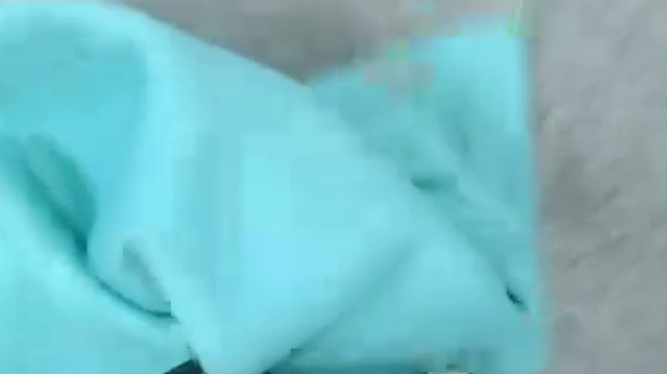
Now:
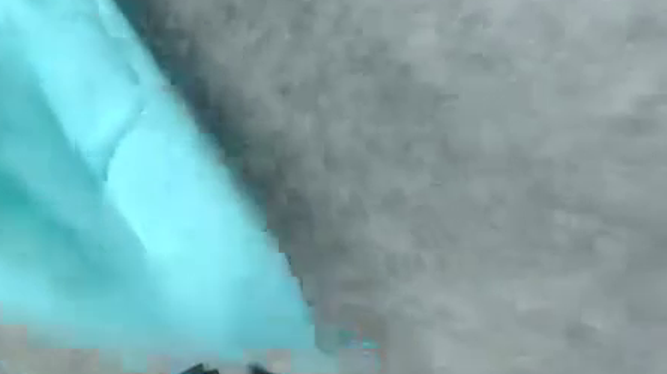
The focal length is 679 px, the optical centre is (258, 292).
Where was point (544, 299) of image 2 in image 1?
out of view
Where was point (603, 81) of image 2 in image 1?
out of view
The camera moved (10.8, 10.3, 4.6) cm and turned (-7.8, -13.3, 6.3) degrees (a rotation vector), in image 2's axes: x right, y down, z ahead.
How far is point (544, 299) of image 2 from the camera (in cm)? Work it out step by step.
Match in image 1: out of view, so can't triangulate
Depth by eye ≈ 19.3 cm
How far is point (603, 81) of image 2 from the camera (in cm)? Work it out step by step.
Match in image 1: out of view, so can't triangulate
Depth by eye ≈ 16.3 cm
